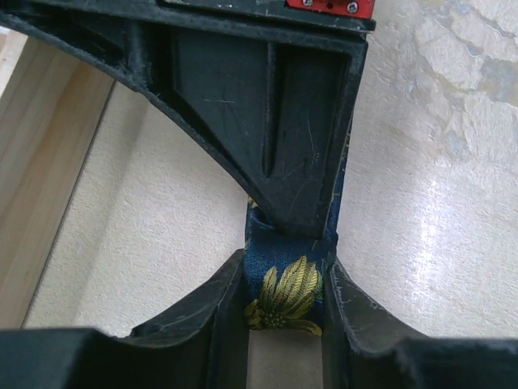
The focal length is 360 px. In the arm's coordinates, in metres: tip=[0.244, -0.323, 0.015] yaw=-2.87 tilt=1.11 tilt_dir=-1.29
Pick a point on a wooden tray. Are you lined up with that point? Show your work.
Wooden tray: pixel (29, 95)
Spot straight below the gripper: (288, 259)
Offset right in the picture ≈ -0.091 m
Offset up in the picture ≈ 0.052 m
Picture right, in the arm's axes = (cos(yaw), sin(yaw)) = (cos(-2.87), sin(-2.87)) = (-0.963, -0.268)
Picture up, in the arm's axes = (-sin(yaw), cos(yaw)) = (0.268, -0.963)
Move = offset right * picture right + offset up * picture up = -0.091 * (-0.963, -0.268) + 0.052 * (0.268, -0.963) = (0.102, -0.026) m
Goal = tip + move = (0.244, -0.323) + (0.102, -0.026) = (0.346, -0.349) m
Distance to move = sqrt(0.102^2 + (-0.026)^2) = 0.105 m
Lined up (within 0.02 m)? 0.105 >= 0.02, so no
